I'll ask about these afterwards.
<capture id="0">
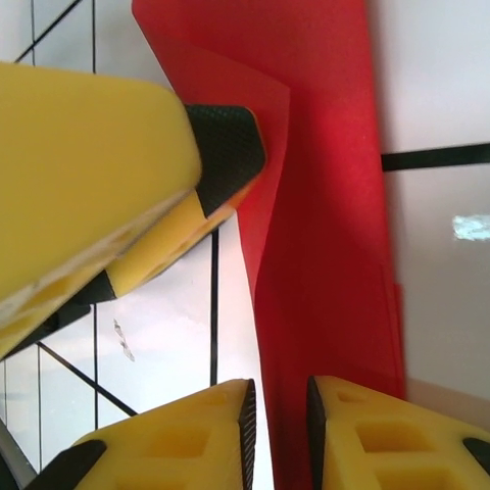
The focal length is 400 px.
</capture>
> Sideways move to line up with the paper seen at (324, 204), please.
right by 10mm
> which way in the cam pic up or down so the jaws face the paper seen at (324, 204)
up
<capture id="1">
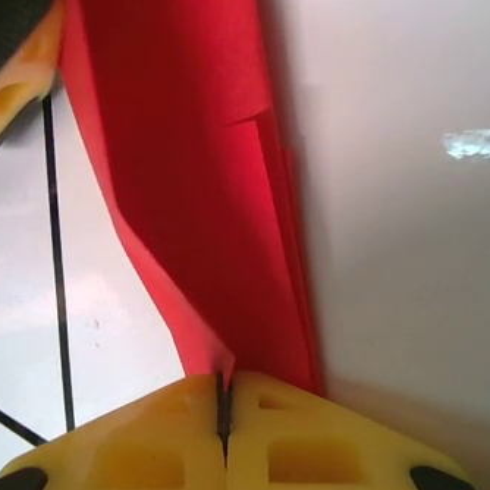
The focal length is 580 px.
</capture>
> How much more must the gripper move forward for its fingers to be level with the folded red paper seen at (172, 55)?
23mm
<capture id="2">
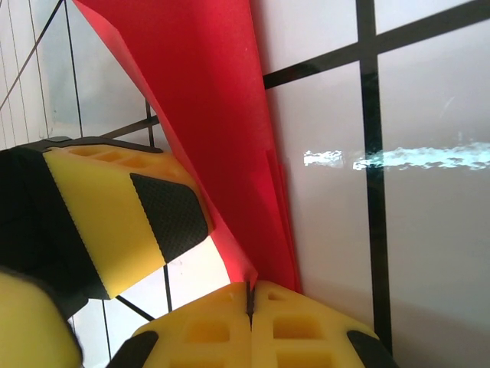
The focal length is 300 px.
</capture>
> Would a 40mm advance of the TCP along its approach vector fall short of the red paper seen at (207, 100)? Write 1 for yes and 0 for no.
0
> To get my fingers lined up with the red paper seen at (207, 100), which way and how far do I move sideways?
left by 13mm
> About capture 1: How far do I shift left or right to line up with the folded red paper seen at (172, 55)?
left by 9mm
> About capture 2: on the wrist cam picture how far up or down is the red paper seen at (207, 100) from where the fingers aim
up by 55mm
